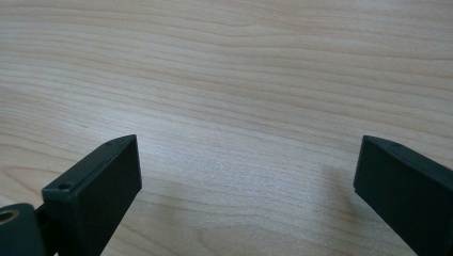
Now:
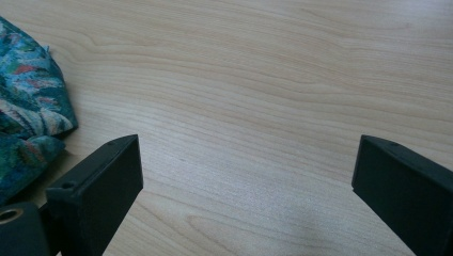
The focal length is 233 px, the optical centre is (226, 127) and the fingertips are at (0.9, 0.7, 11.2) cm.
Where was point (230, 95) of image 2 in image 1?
[148, 46]
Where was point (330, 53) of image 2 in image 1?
out of view
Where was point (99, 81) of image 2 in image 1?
out of view
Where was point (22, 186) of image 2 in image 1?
out of view
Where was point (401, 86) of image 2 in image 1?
[348, 22]
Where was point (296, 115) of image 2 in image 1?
[225, 63]
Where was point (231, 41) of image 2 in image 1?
out of view
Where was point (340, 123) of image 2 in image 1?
[276, 68]
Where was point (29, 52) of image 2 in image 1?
out of view
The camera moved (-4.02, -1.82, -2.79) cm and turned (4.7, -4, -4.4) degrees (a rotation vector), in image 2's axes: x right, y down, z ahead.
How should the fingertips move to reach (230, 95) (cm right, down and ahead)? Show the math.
In image 1: (148, 46)
Lens distortion: small
With the camera's turn undone = (148, 46) rotated by (-4.7, 4, 4.4) degrees = (173, 63)
Parallax in x = 173 - 230 = -57 px
Pixels from centre = 173 - 226 = -53 px
Depth = (focal length * move right - pixels from centre * move ahead) / parallax = (233 * (-4.02) - (-53) * (-2.79)) / (-57) = (-936.66 - 147.87) / (-57) = -1084.53 / (-57) = 19.0 cm
Right of the camera = (x - centre x) * depth / focal length = (230 - 226) * 19.0 / 233 = 0.3 cm
Down from the camera = (y - centre y) * depth / focal length = (95 - 127) * 19.0 / 233 = -2.6 cm
From the fingertips = (right, down, depth) - fingertips = (0.3, -2.6, 19.0) - (0.9, 0.7, 11.2) = (-0.6, -3.3, 7.8) cm
Between the fingers? no
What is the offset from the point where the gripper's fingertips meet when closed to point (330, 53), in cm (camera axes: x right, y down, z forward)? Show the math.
In image 1: out of view, so can't triangulate
Depth: about 20.0 cm
Right of the camera = (x - centre x) * depth / focal length = (330 - 226) * 20.0 / 233 = 8.9 cm
Down from the camera = (y - centre y) * depth / focal length = (53 - 127) * 20.0 / 233 = -6.4 cm
From the fingertips = (right, down, depth) - fingertips = (8.9, -6.4, 20.0) - (0.9, 0.7, 11.2) = (8.0, -7.1, 8.8) cm
Between the fingers? no
